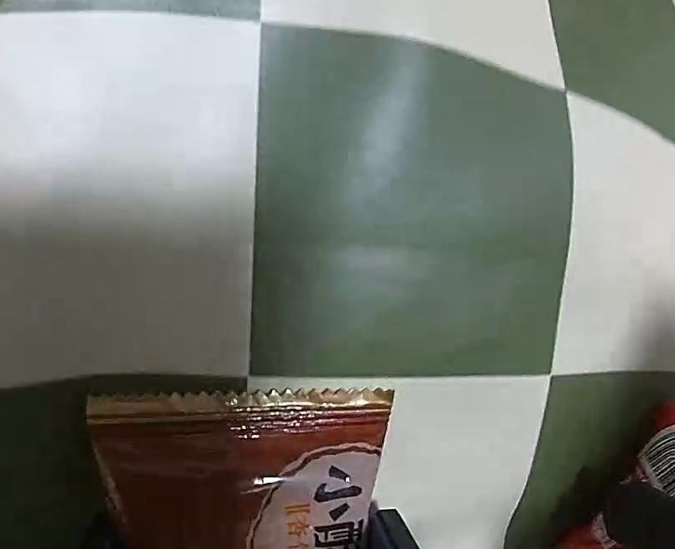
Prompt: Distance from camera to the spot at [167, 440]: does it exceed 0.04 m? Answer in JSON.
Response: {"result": true}

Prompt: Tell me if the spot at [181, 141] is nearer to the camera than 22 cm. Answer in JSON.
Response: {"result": true}

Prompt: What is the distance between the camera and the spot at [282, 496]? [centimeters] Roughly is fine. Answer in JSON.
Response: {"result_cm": 10}

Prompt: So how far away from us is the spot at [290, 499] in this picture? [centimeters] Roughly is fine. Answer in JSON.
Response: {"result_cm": 10}

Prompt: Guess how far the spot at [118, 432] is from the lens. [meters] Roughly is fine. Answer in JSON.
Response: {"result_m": 0.09}

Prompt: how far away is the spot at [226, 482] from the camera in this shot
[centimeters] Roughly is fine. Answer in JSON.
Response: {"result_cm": 10}

